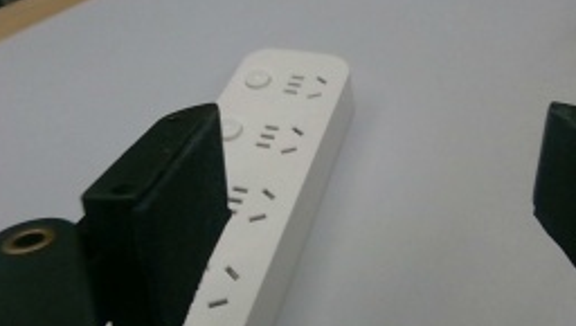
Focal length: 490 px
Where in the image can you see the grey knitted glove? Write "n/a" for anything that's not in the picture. n/a
Please tell me whether the spot at pixel column 221, row 257 or the spot at pixel column 127, row 315 is farther from the camera. Answer in a sentence. As for the spot at pixel column 221, row 257 and the spot at pixel column 127, row 315, the farther away is the spot at pixel column 221, row 257.
What is the true 3D distance from the spot at pixel column 453, row 255 to the power strip at pixel column 259, row 212, in millimetres? Answer in a sentence. Write "n/a" for anything that's not in the picture. The segment joining the spot at pixel column 453, row 255 and the power strip at pixel column 259, row 212 has a length of 94 mm.
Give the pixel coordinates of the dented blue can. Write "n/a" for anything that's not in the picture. n/a
At what distance from the camera does the spot at pixel column 455, row 241 appear, in millimetres? Answer in a sentence. The spot at pixel column 455, row 241 is at a depth of 231 mm.
